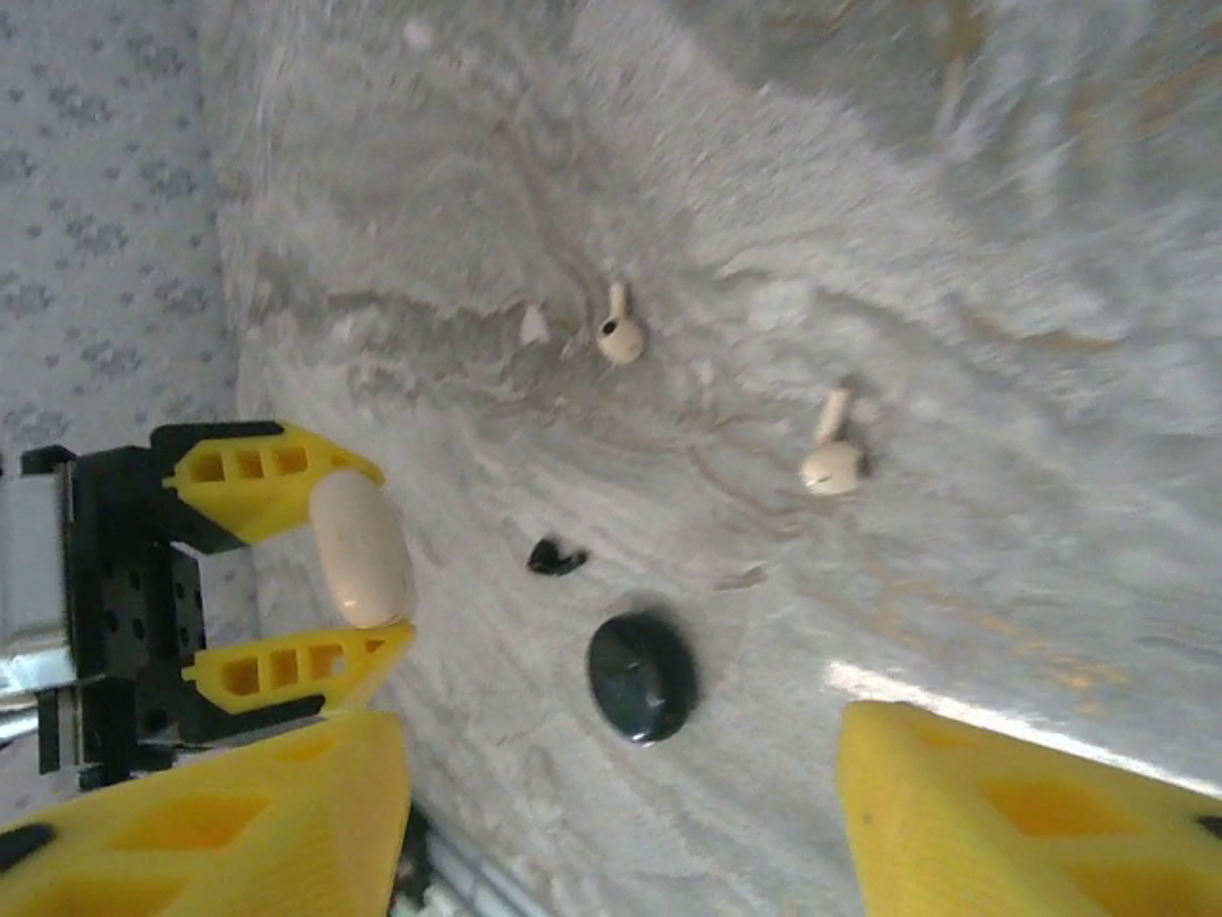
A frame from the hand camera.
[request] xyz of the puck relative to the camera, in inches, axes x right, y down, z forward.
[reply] (0.4, 3.1, 10.7)
